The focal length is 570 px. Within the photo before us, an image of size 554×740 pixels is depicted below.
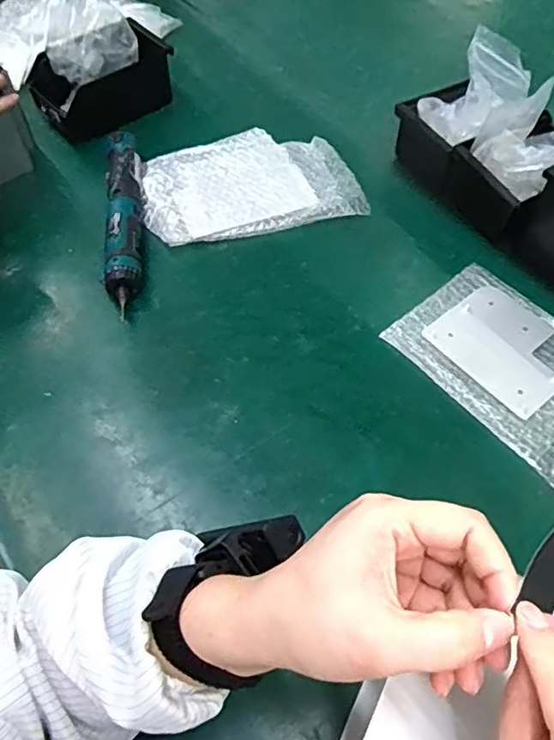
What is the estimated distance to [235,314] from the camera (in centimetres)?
61.4

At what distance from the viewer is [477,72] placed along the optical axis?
0.653 meters

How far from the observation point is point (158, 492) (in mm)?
507

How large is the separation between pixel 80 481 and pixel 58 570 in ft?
0.598

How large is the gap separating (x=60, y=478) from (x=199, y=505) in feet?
0.410

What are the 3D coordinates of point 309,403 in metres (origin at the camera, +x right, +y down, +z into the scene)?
(0.031, 0.033, 0.556)

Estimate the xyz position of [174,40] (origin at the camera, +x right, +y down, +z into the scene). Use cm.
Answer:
(-16.1, -51.7, 90.0)

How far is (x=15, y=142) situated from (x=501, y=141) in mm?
569

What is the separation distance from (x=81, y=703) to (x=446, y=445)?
36.0 cm

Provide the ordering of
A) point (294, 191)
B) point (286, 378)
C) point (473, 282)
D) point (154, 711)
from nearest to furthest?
point (154, 711) < point (286, 378) < point (473, 282) < point (294, 191)

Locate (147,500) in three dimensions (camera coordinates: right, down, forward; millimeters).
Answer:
(-113, 115, 502)

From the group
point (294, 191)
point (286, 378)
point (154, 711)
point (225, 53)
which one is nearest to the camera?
point (154, 711)

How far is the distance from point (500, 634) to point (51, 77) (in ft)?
2.662

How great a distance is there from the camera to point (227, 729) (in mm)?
415

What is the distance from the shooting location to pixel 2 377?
1.849 feet

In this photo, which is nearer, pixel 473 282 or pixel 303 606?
pixel 303 606

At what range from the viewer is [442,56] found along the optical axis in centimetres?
88.3

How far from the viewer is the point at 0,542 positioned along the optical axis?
47.7 cm

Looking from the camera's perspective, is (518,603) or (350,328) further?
(350,328)

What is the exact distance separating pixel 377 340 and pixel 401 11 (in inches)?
26.27

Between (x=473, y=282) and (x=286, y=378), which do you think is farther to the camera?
(x=473, y=282)

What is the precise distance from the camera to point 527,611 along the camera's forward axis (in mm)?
226

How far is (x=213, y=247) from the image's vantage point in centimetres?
66.9
